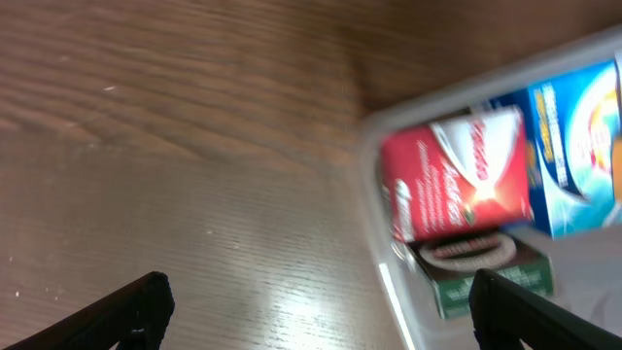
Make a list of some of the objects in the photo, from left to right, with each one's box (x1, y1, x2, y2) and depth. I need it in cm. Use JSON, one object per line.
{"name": "white plastic bin", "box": [359, 27, 622, 350], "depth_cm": 23.4}
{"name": "red box", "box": [381, 108, 531, 242], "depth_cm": 19.3}
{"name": "dark green box", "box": [409, 232, 554, 319], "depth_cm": 18.3}
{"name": "blue box", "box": [491, 60, 621, 238], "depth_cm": 19.4}

